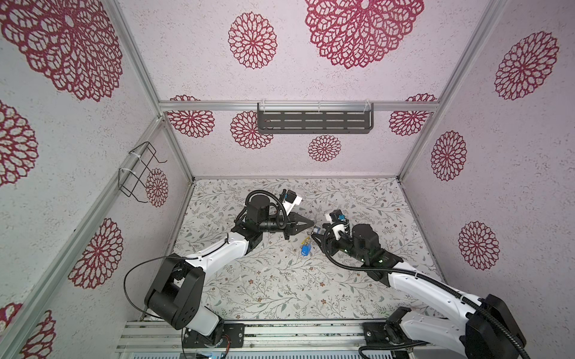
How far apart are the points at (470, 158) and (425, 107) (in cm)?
28.4
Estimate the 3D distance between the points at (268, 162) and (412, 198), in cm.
79.5
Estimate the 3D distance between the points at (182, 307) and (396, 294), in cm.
76.1
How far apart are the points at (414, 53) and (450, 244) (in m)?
0.759
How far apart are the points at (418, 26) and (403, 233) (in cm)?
79.5
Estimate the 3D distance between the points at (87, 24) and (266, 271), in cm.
96.2
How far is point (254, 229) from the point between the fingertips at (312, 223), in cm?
20.1
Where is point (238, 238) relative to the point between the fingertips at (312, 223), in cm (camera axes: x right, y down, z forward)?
-21.8, 2.7, -13.7
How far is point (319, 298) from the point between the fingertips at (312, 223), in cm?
30.8
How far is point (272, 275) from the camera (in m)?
0.894
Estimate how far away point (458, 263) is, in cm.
88.3
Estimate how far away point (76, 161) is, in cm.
59.9
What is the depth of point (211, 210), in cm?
110.5
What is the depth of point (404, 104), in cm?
95.3
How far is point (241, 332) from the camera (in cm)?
75.9
